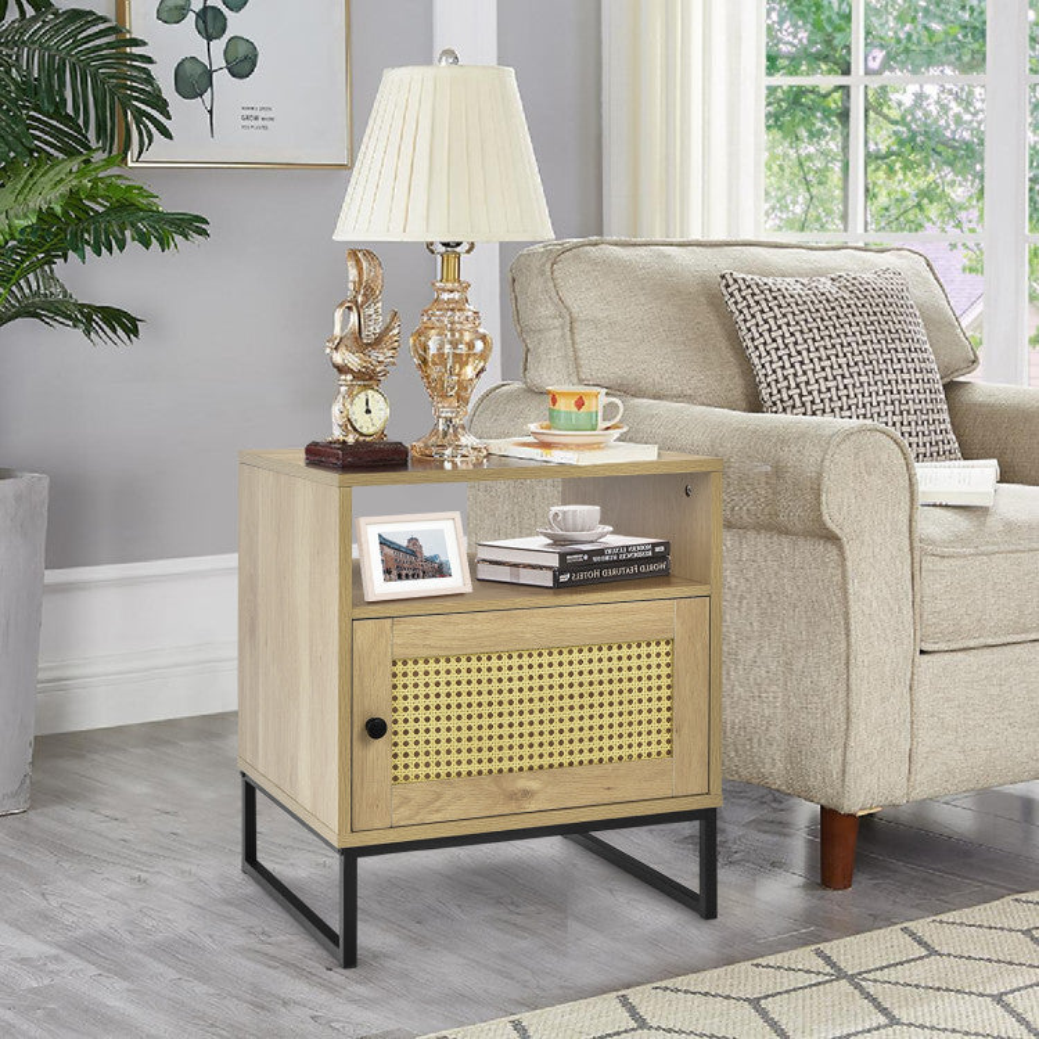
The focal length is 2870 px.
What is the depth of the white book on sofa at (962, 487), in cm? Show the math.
Edge pixels: (917, 484), (997, 484)
True size ≈ 11.9 cm
Size in the image = 997 − 917 = 80 px
Depth = focal length × true size ÷ size in the image = 2870 × 11.9 ÷ 80 = 426.9 cm
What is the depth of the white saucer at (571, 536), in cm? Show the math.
Edge pixels: (539, 535), (613, 530)
True size ≈ 10.0 cm
Size in the image = √((613 − 539)² + (535 − 530)²) = 74 px
Depth = focal length × true size ÷ size in the image = 2870 × 10.0 ÷ 74 = 387.8 cm
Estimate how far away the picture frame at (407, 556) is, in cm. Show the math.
Edge pixels: (359, 560), (466, 551)
True size ≈ 13.4 cm
Size in the image = √((466 − 359)² + (560 − 551)²) = 107 px
Depth = focal length × true size ÷ size in the image = 2870 × 13.4 ÷ 107 = 359.4 cm
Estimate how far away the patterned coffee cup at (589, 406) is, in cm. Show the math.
Edge pixels: (548, 409), (623, 409)
True size ≈ 10.2 cm
Size in the image = 623 − 548 = 75 px
Depth = focal length × true size ÷ size in the image = 2870 × 10.2 ÷ 75 = 390.3 cm
